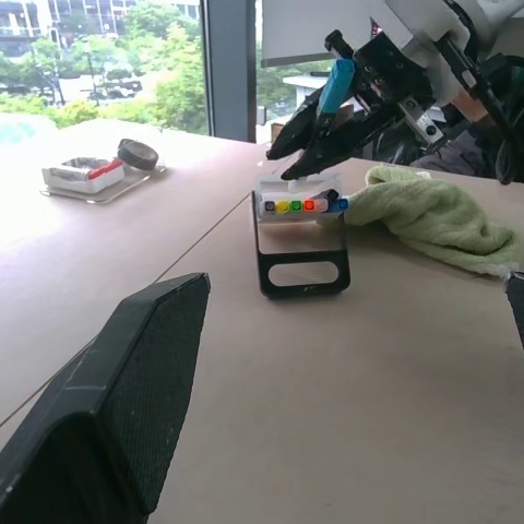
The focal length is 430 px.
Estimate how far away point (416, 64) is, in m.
0.280
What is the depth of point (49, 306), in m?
0.327
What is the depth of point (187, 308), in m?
0.087
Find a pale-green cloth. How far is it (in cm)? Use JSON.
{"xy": [433, 215], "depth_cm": 42.5}
